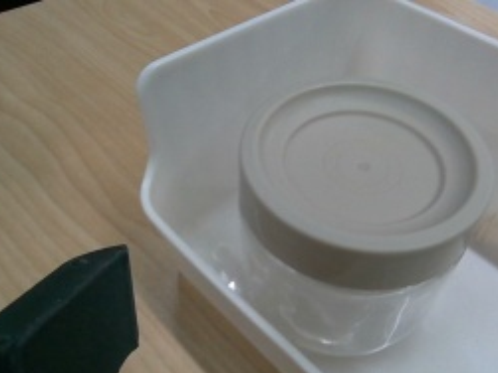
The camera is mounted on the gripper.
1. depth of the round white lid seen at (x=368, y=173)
13.6 centimetres
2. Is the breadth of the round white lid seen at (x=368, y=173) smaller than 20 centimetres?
yep
